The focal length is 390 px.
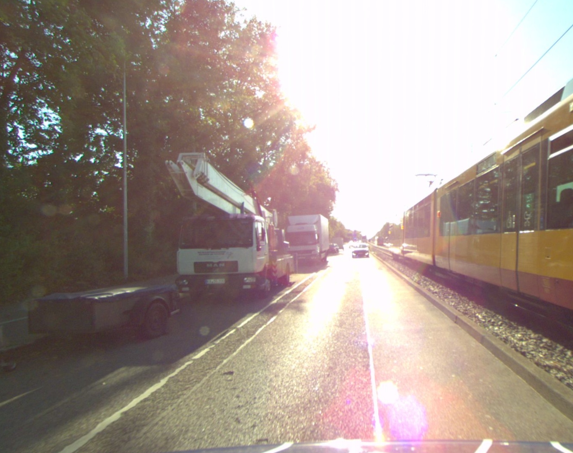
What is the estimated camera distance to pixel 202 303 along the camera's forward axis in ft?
39.5

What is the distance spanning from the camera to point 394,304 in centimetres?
959

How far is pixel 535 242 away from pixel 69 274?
525 inches

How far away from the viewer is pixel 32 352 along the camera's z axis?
5.97 meters

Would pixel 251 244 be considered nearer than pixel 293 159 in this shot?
Yes

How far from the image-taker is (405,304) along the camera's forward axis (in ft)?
31.2

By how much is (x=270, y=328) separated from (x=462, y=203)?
6.02 meters

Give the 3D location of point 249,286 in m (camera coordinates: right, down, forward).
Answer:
(-0.85, 1.59, 10.49)

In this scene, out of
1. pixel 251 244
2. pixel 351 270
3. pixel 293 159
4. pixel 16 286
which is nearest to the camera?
pixel 251 244

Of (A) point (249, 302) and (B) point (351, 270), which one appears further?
(B) point (351, 270)

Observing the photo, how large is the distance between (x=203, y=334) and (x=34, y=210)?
12.0m

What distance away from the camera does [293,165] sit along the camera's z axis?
48.1 meters

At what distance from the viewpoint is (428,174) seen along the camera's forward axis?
75.5ft

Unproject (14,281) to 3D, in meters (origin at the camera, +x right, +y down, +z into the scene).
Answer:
(-7.97, 1.73, 13.40)

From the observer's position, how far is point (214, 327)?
8.36 m

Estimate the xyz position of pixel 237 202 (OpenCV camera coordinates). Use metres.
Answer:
(-1.30, -0.70, 12.07)

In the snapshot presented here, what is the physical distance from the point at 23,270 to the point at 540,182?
1325 cm

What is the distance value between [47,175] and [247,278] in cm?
1629

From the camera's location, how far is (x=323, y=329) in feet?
24.4

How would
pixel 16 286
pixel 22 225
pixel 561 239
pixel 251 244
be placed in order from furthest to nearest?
pixel 22 225 → pixel 16 286 → pixel 251 244 → pixel 561 239

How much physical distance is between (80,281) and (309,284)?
25.3ft

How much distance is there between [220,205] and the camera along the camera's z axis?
10.9 meters

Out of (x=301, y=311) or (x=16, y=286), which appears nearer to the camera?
(x=301, y=311)
